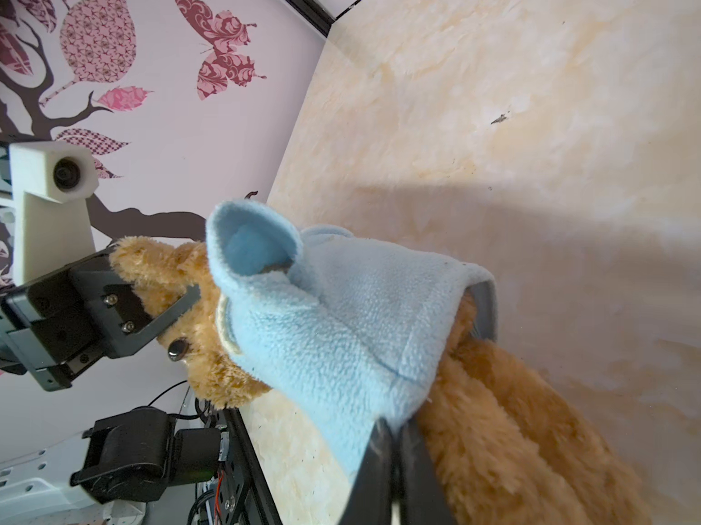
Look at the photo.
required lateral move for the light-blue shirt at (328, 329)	left
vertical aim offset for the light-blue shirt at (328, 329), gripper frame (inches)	1 up
